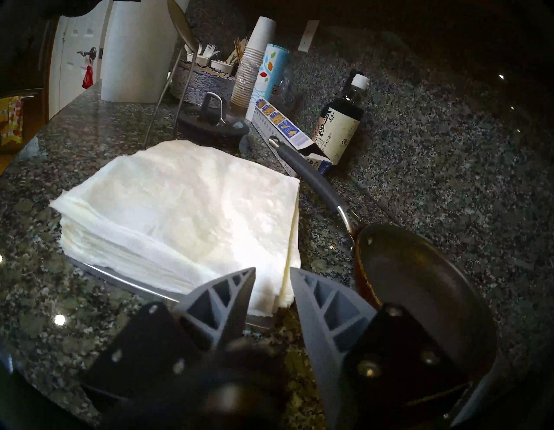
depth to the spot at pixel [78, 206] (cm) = 11.9
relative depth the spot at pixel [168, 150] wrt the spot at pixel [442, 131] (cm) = -10.1
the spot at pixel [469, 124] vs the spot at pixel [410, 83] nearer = spot at pixel [469, 124]
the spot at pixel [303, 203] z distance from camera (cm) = 33.0
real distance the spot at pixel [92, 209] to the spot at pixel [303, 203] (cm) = 26.7
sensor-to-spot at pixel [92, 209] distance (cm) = 12.1
